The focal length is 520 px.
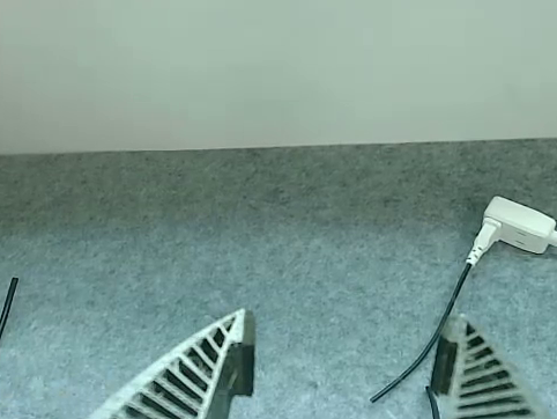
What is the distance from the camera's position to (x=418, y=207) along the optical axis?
17.60 inches

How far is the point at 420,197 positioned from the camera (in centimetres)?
45.3

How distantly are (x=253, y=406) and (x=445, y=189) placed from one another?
0.242 metres

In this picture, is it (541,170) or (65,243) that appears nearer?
(541,170)

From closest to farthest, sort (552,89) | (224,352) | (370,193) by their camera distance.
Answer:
1. (224,352)
2. (552,89)
3. (370,193)

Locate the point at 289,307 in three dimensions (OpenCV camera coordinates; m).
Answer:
(0.009, 0.080, 0.423)

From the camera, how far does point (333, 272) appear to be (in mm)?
432

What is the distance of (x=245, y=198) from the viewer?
50.8 cm

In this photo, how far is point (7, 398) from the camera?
44.1cm

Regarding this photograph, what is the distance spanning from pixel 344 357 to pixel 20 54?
41.0cm

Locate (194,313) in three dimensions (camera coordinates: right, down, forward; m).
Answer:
(-0.071, 0.088, 0.443)

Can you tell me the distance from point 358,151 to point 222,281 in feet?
0.596

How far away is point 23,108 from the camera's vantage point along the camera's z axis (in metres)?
0.576

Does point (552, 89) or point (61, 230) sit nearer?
point (552, 89)

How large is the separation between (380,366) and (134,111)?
0.350 m

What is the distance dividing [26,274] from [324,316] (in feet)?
1.014

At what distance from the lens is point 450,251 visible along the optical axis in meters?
0.414

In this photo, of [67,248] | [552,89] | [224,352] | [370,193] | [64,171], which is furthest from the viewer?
[64,171]

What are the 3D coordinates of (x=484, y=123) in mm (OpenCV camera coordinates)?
(180, -75, 455)

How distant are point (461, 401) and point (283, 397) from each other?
0.961ft

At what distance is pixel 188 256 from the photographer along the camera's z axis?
19.01 inches

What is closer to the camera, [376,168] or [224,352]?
[224,352]

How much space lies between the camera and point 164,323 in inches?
17.53
